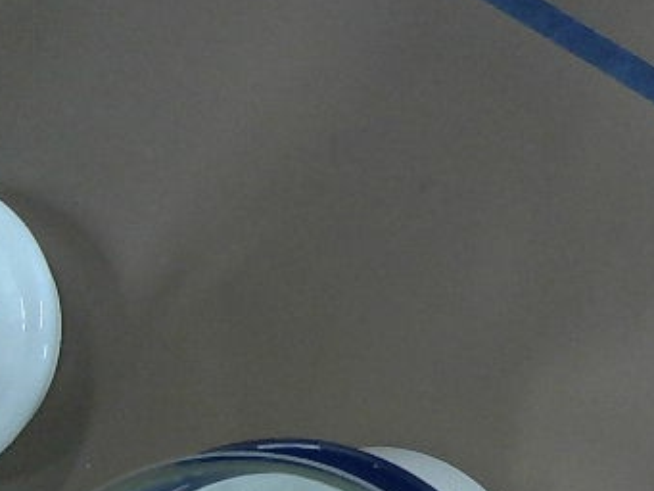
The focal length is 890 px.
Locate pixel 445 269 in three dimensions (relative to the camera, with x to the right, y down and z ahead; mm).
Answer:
(38, 7, 281)

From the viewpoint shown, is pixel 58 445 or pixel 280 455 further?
pixel 58 445

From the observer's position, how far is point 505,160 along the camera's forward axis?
282mm

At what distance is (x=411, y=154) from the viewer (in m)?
0.291

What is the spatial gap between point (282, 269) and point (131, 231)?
5.5 centimetres

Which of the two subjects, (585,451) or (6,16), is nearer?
(585,451)

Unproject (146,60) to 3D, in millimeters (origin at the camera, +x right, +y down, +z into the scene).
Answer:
(-61, -63, 322)

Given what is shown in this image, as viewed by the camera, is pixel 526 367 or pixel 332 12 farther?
pixel 332 12

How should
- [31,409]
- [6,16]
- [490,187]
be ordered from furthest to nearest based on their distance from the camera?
1. [6,16]
2. [31,409]
3. [490,187]

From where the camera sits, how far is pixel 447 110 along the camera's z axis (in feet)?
0.953

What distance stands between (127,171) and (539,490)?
0.174m

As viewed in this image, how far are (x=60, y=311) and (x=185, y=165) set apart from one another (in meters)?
0.065

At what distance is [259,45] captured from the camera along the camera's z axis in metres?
0.312

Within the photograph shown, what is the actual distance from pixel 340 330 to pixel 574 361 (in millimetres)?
75

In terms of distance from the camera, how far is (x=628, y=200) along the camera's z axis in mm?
270

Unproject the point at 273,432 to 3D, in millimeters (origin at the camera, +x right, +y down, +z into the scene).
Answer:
(-17, 60, 287)

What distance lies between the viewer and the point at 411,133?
0.959 feet

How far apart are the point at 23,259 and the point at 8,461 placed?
6.8cm

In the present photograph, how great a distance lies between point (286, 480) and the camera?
0.661 ft

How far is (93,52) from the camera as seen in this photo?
1.079 feet

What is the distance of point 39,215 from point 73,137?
3.0cm

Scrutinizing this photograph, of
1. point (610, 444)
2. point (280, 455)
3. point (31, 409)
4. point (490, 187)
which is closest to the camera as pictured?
point (280, 455)

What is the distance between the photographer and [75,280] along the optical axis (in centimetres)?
31.6
